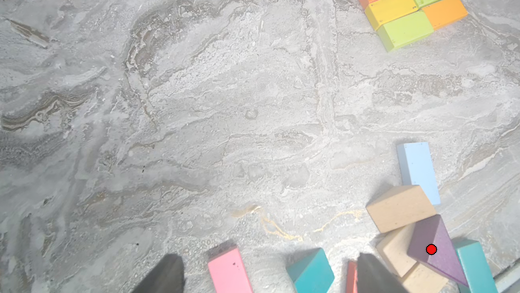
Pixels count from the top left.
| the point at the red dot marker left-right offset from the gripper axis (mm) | right by 139 |
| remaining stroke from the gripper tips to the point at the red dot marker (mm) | 96 |
